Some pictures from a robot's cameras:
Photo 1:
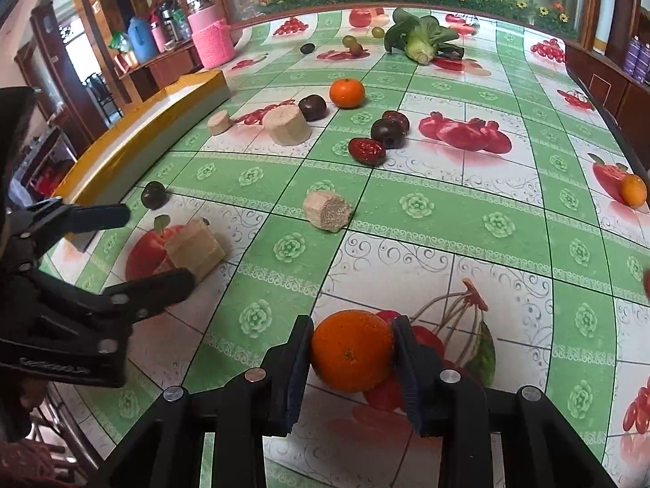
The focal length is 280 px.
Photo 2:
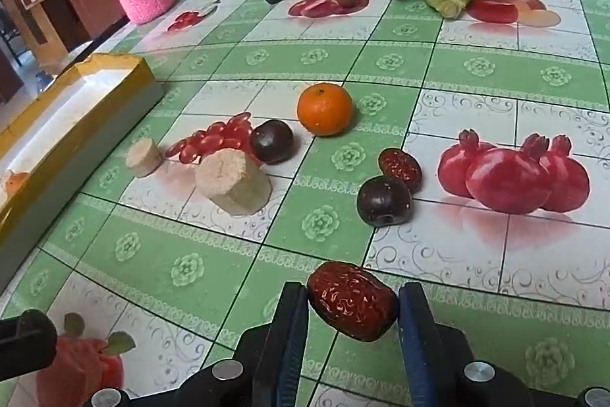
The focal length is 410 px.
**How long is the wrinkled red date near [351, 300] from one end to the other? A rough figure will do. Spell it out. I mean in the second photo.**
Twenty-nine millimetres

